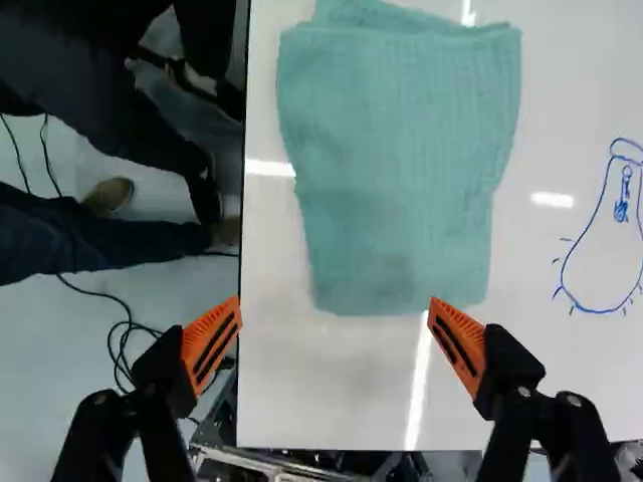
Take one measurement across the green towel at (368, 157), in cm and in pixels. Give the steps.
Physical size ≈ 17.8 cm
Edges: (289, 157), (507, 157)
Size in pixels = 507 - 289 = 218 px
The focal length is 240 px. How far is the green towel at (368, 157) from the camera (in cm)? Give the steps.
Distance from the camera = focal length · physical size / size in pixels = 240 · 17.8 / 218 = 19.6 cm
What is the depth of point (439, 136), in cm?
18.9
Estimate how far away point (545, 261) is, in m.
0.220
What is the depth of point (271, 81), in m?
0.193
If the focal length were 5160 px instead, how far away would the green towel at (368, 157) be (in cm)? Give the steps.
Distance from the camera = focal length · physical size / size in pixels = 5160 · 17.8 / 218 = 421.3 cm
